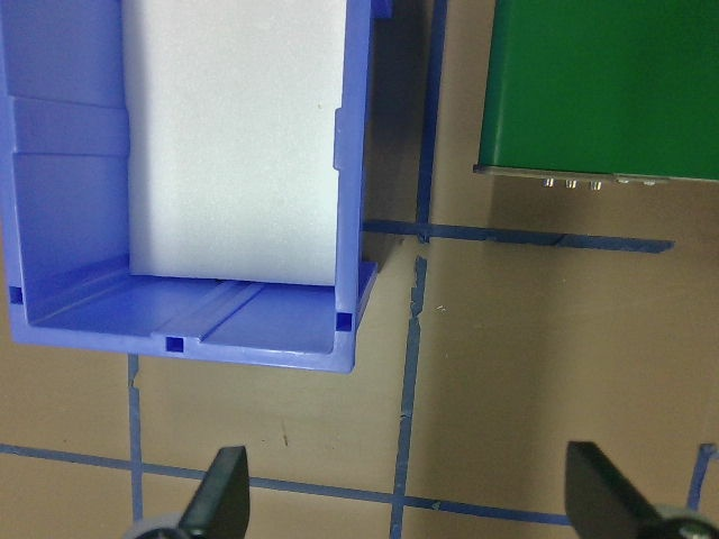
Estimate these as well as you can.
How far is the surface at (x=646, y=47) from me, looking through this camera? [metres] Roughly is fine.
0.29
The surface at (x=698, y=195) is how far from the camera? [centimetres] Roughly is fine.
37
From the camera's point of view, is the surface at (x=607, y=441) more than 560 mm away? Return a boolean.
false
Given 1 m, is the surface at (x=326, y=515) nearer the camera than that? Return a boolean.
true
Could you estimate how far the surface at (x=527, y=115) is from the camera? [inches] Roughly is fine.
12
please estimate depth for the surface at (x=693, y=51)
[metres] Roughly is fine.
0.29
